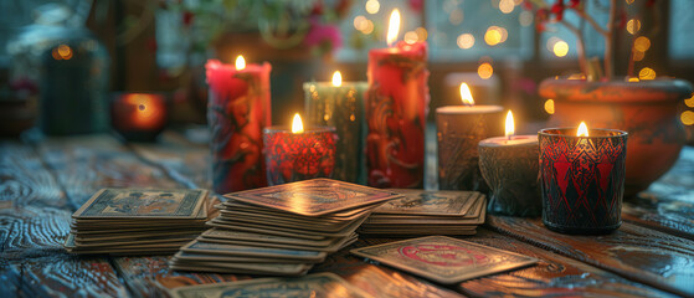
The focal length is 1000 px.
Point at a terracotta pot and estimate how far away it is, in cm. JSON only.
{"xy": [628, 117], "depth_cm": 88.1}
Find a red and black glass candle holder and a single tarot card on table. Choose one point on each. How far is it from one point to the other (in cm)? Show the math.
Red and black glass candle holder: pixel (582, 179), depth ≈ 76.7 cm
Single tarot card on table: pixel (443, 258), depth ≈ 72.5 cm
Offset across the image ≈ 12.5 cm
Depth offset = 76.7 - 72.5 = 4.2 cm
Total distance = √(offset across the image² + depth offset²) = √(12.5² + 4.2²) = 13.2 cm
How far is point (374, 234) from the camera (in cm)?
79.5
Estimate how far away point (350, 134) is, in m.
0.919
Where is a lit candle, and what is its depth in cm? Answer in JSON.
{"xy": [396, 112], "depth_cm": 91.7}
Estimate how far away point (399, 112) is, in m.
0.917
